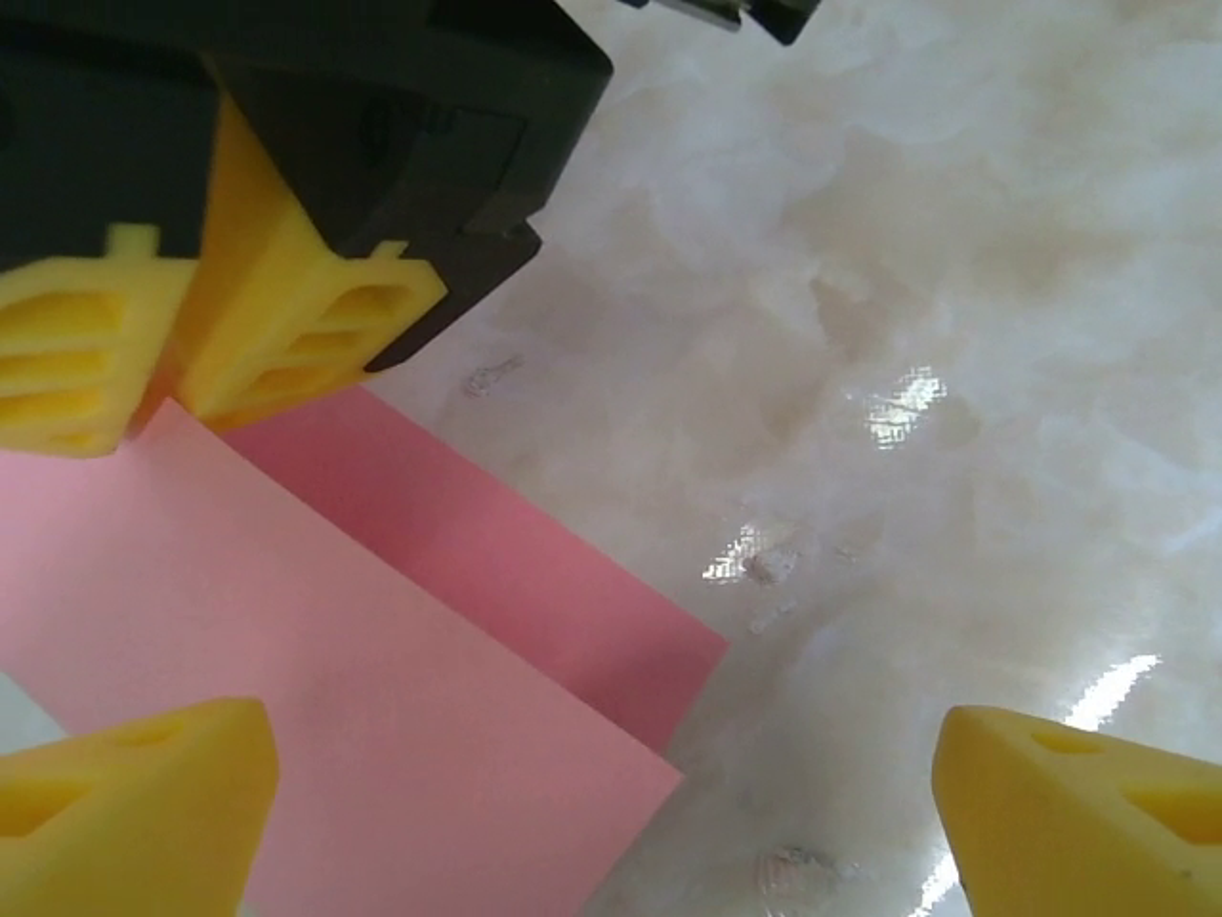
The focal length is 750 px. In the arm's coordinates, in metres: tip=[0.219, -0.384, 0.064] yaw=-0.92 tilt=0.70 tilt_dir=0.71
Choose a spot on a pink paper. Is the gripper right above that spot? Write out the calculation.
Pink paper: at (451, 788)
Where the gripper would land: (617, 710)
Gap right in the picture: about -0.022 m
Gap up in the picture: about -0.009 m
Picture right, in the arm's axes = (cos(yaw), sin(yaw)) = (cos(-0.92), sin(-0.92)) = (0.606, -0.796)
Picture up, in the arm's axes = (-sin(yaw), cos(yaw)) = (0.796, 0.606)
Move = gap right * picture right + gap up * picture up = -0.022 * (0.606, -0.796) + (-0.009) * (0.796, 0.606) = (-0.020, 0.012) m
Goal = tip + move = (0.219, -0.384) + (-0.020, 0.012) = (0.199, -0.372) m
Length of the move = sqrt((-0.020)^2 + 0.012^2) = 0.023 m
Lined up (within 0.02 m)? 0.023 >= 0.02, so no
